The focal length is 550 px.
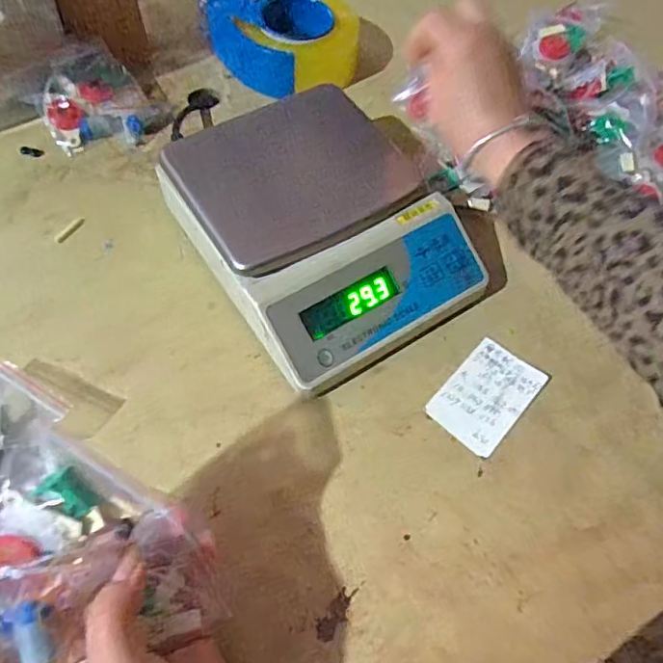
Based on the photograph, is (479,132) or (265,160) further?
(265,160)

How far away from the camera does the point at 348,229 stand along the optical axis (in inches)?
17.66

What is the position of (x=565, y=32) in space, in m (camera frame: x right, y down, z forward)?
(0.253, -0.324, 0.600)

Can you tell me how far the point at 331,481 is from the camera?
1.307 ft

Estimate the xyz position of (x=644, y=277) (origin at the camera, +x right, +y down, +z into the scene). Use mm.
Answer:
(177, -31, 313)

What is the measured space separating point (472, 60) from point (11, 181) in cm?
43.7

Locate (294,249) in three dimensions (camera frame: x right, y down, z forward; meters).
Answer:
(-0.029, -0.065, 0.434)

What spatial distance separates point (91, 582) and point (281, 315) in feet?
0.68

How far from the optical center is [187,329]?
464 mm

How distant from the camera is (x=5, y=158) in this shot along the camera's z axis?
0.55 m

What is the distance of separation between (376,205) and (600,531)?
0.30 metres

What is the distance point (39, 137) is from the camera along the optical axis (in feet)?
1.85

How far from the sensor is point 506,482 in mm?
404

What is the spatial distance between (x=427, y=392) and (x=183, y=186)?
257 mm

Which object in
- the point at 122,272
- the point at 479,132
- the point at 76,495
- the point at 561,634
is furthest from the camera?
the point at 122,272

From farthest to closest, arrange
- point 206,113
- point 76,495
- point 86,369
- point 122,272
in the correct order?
point 206,113 → point 122,272 → point 86,369 → point 76,495

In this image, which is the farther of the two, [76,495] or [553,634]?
[553,634]

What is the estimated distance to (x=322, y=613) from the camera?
35.5 cm

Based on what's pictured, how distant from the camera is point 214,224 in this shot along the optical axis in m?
0.43

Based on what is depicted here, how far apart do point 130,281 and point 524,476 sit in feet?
1.19

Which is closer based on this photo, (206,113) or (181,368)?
(181,368)

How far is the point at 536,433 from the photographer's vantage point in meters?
0.42

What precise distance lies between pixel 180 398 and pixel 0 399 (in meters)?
0.13
